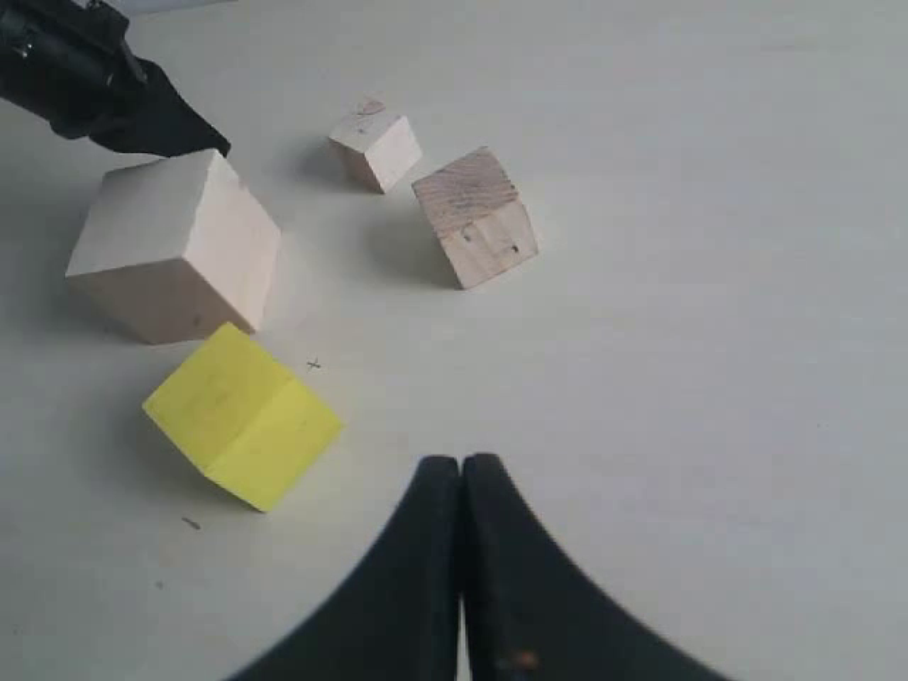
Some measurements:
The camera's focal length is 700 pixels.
**Question:** If the tiny wooden cube located at (376, 145) is tapped gently on its left side as the camera sees it, so it shifts a bit, are the yellow cube located at (234, 410) and the tiny wooden cube located at (376, 145) further apart or closer together afterwards?
**Answer:** further apart

**Question:** Does moving the yellow cube located at (234, 410) to the image centre require increasing its x-coordinate?
**Answer:** yes

**Question:** In a NumPy image array indexed as img[row, col] with row 0 at the top, is the row index of the yellow cube located at (234, 410) larger than that of the tiny wooden cube located at (376, 145)?
**Answer:** yes

